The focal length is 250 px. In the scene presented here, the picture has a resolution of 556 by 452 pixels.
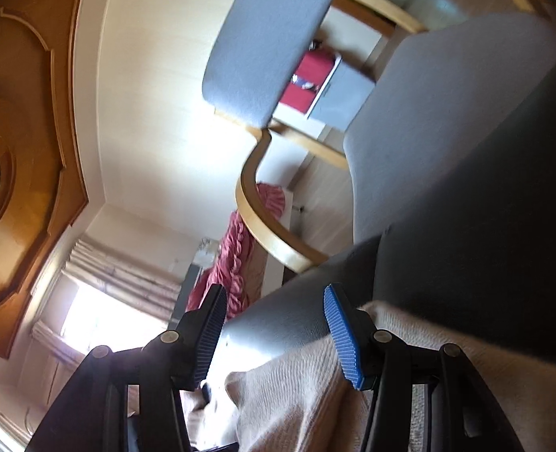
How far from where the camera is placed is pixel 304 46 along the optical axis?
46.7 cm

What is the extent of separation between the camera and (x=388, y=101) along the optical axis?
395 millimetres

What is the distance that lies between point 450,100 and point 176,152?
3061 millimetres

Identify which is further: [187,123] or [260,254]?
[187,123]

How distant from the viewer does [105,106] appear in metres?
2.305

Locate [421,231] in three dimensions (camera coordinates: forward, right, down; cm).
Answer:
(13.8, 9.2, 0.3)

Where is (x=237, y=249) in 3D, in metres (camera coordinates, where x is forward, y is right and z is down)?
(1.661, -0.273, 0.162)

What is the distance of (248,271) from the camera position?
1.586 metres

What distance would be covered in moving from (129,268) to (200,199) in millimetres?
1527

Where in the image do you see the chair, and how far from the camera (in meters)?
[270,39], 0.468 meters

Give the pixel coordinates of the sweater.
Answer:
(297, 407)

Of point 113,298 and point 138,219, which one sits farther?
point 138,219

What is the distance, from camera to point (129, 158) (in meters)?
2.916

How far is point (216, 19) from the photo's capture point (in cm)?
161.3

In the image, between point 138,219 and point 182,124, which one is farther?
point 138,219

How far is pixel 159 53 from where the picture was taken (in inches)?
73.02

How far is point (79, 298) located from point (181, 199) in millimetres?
2209

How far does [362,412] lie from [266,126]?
2.085ft

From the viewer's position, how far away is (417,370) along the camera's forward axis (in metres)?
0.062

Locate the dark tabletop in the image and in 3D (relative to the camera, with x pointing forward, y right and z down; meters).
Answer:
(478, 219), at (0.097, 0.105, -0.004)
